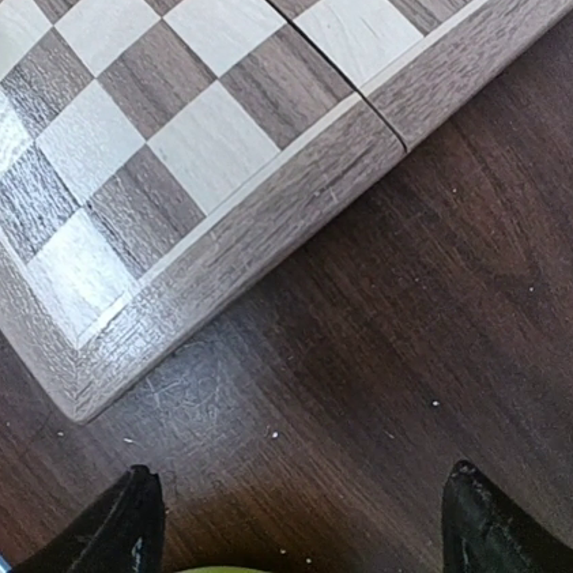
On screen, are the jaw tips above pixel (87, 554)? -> Yes.
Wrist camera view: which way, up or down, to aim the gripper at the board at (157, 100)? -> Shift up.
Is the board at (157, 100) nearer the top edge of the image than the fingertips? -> Yes.
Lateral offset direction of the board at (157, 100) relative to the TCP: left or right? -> It's left for the board at (157, 100).
